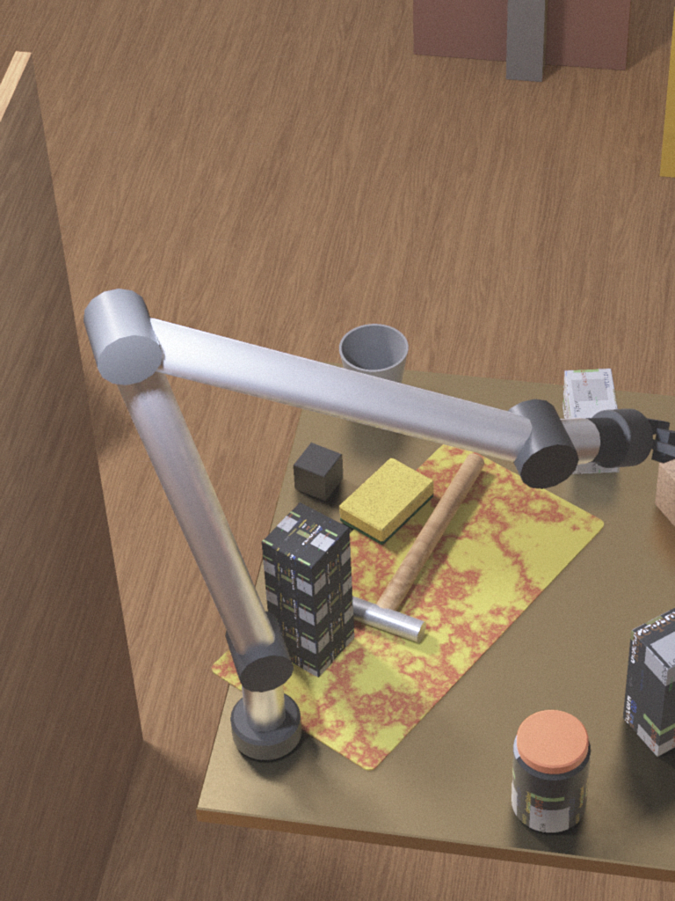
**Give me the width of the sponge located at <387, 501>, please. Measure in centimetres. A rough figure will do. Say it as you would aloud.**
seven centimetres

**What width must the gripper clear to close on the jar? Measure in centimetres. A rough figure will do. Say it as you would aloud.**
eight centimetres

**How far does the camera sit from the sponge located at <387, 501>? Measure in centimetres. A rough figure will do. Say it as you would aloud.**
two hundred seventy-nine centimetres

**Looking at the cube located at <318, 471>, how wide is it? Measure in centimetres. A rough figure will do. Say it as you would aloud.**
six centimetres

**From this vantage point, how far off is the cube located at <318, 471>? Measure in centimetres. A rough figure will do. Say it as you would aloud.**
two hundred eighty-one centimetres

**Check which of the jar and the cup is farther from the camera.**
the cup

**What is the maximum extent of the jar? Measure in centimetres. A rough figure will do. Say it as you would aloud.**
fourteen centimetres

